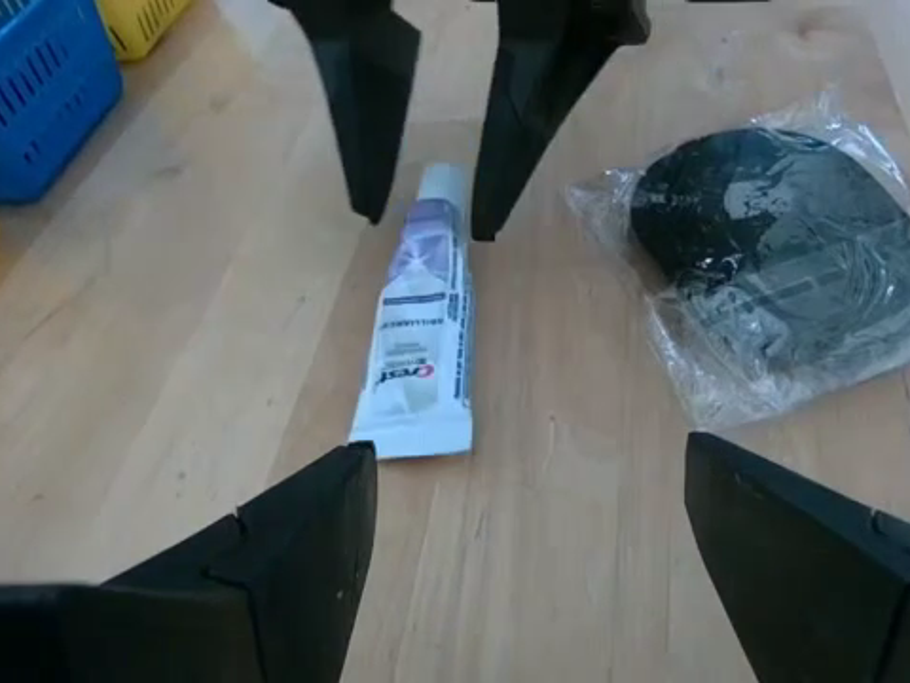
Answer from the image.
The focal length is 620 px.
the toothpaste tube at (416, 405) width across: 3 centimeters
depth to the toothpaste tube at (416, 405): 16 centimeters
